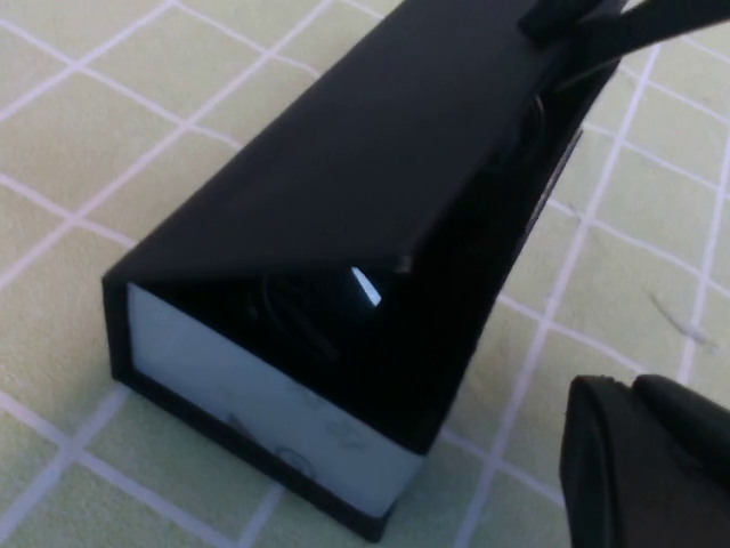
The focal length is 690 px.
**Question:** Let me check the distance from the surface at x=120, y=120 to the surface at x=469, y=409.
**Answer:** 126 millimeters

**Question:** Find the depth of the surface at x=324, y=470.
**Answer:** 138 millimeters

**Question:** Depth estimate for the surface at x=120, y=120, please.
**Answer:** 198 millimeters

